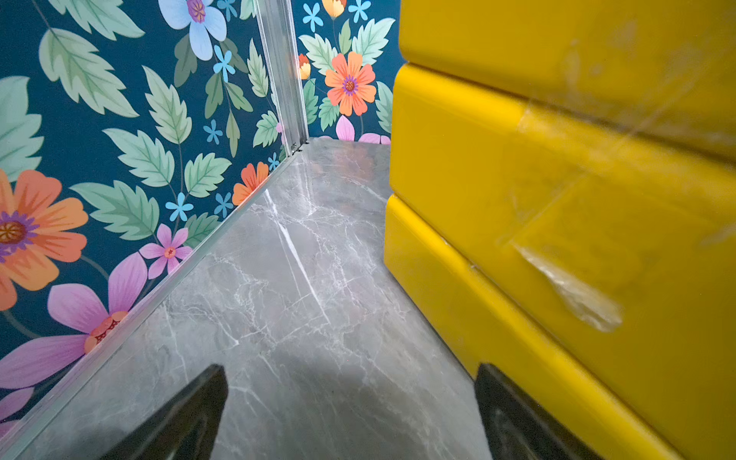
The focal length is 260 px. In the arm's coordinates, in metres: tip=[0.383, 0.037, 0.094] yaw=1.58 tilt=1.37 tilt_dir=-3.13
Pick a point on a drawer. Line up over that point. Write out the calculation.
Drawer: pixel (591, 216)
Spot straight below the gripper: (359, 448)
Error right in the image ≈ 0.074 m
Error up in the image ≈ 0.020 m
Image right, in the arm's axes = (cos(yaw), sin(yaw)) = (cos(1.58), sin(1.58)) = (-0.009, 1.000)
Image up, in the arm's axes = (-sin(yaw), cos(yaw)) = (-1.000, -0.009)
Move = error right · image right + error up · image up = 0.074 · (-0.009, 1.000) + 0.020 · (-1.000, -0.009) = (-0.021, 0.074) m
New position = tip + move = (0.383, 0.037) + (-0.021, 0.074) = (0.362, 0.111) m
Distance to move = √((-0.021)² + 0.074²) = 0.077 m
Already lined up (within 0.02 m)? 0.077 ≥ 0.02, so no
